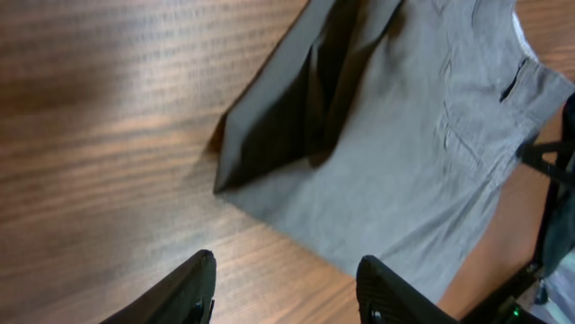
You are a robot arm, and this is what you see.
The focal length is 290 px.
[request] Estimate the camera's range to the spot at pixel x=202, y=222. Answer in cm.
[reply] around 17.4 centimeters
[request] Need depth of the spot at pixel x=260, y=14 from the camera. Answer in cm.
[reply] around 15.9 centimeters
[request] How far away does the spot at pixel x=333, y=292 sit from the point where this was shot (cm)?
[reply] around 25.6 centimeters
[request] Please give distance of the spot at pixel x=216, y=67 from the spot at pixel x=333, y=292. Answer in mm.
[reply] around 208 millimeters
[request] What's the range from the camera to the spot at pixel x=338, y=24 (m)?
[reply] around 0.183 meters
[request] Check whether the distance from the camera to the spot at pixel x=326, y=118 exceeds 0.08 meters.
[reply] yes
